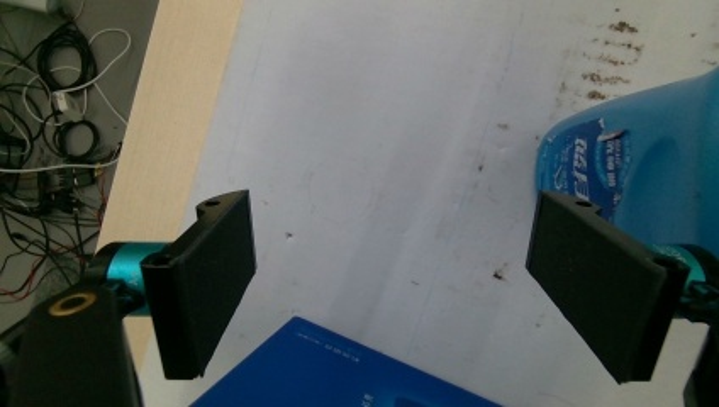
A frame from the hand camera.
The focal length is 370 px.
How far off is the bottle located at (653, 170) from whoever took this picture? Use a full sentence.

The bottle located at (653, 170) appears at a camera distance of 12.0 centimeters.

Please give distance of the spot at (124, 287) from the bottle located at (653, 170). Use a full sentence.

The bottle located at (653, 170) lies at a distance from the spot at (124, 287) of about 15.4 centimeters.

What distance separates the spot at (641, 114) from the camera? Use a full sentence.

In camera coordinates, the spot at (641, 114) has a depth of 12.8 centimeters.

What is the direct line distance between the spot at (641, 114) and the spot at (134, 22)? Use a full sentence.

The distance from the spot at (641, 114) to the spot at (134, 22) is 129.6 centimeters.

How far off is the spot at (694, 229) from whoever took this picture? Use a full sentence.

The range from the camera to the spot at (694, 229) is 10.0 centimeters.

Is the spot at (255, 70) out past 40 centimeters from the camera? Answer yes or no.

No

